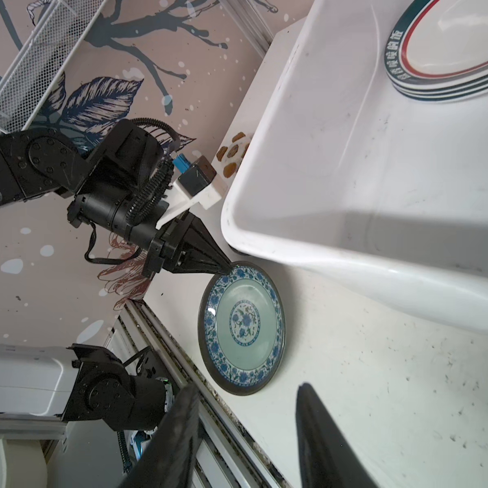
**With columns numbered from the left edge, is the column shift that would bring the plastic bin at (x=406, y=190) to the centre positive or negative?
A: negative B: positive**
A

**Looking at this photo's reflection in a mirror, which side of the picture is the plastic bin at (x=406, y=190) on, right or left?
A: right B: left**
B

